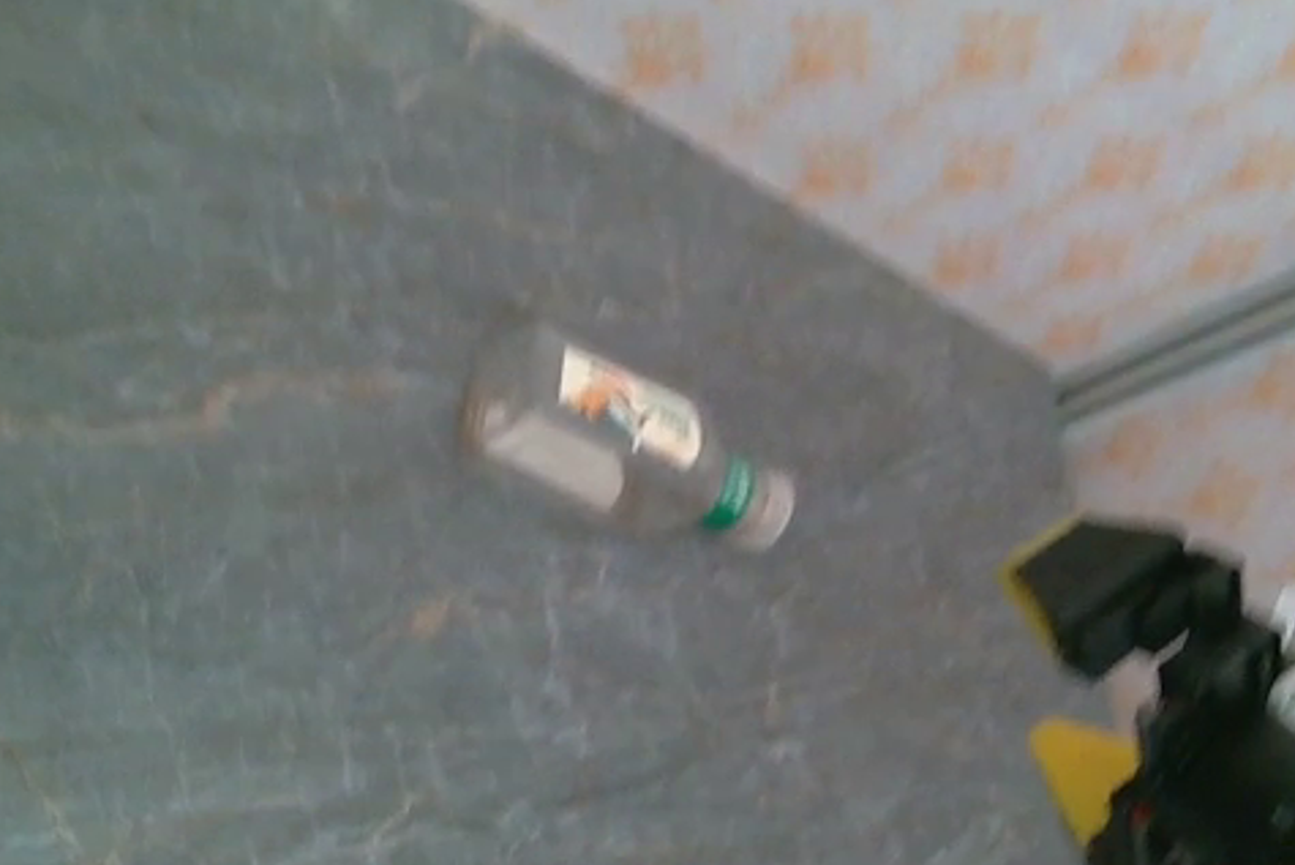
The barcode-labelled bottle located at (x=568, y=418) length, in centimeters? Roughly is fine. Best guess, 16 centimeters.
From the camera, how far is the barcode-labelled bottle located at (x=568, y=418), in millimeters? The camera is 437 millimeters from the barcode-labelled bottle located at (x=568, y=418).
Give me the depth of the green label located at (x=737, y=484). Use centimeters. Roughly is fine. Its depth is about 51 centimeters.
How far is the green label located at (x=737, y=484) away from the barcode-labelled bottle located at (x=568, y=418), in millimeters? It's about 104 millimeters.
